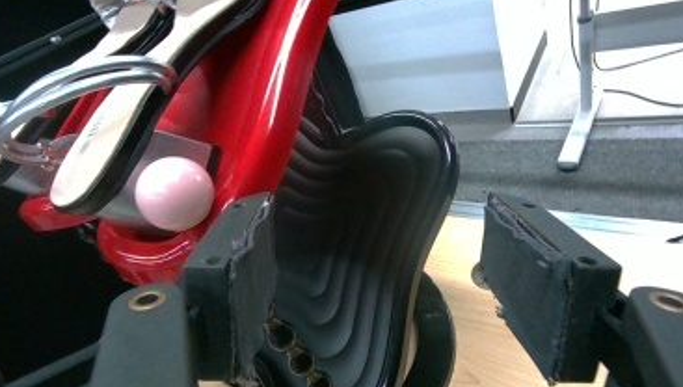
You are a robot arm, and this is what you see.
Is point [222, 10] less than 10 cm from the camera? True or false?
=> False.
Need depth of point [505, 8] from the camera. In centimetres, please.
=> 162.7 cm.
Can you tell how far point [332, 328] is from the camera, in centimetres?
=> 35.1 cm.
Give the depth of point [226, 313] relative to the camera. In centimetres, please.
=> 7.3 cm.
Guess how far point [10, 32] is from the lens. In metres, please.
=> 1.099 m.
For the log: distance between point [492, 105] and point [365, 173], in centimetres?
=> 159.3 cm.
